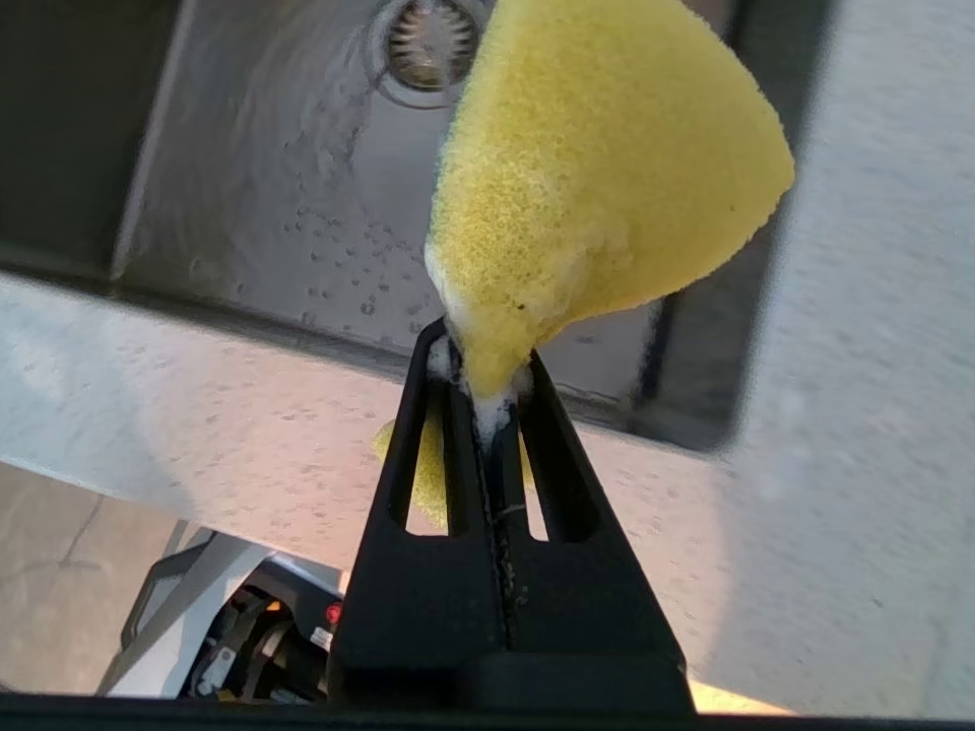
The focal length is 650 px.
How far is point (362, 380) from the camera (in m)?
0.34
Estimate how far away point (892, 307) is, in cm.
29.3
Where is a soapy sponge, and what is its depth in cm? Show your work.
Location: (591, 173)
Endpoints: (429, 272), (724, 45)
Apparent size = sqrt((724 - 429)**2 + (272 - 45)**2) = 372 px
Actual size ~ 5.8 cm
Distance from the camera = focal length * actual size / apparent size = 650 * 5.8 / 372 = 10.1 cm
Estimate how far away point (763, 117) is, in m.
0.10
